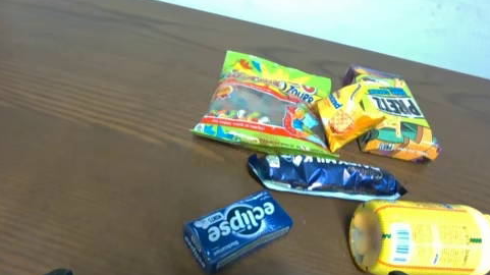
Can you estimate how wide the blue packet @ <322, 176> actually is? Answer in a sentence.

That'd be about 0.035 metres.

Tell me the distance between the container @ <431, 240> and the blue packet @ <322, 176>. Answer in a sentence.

I get 0.101 metres.

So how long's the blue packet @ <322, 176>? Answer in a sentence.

I'd put the blue packet @ <322, 176> at 0.144 metres.

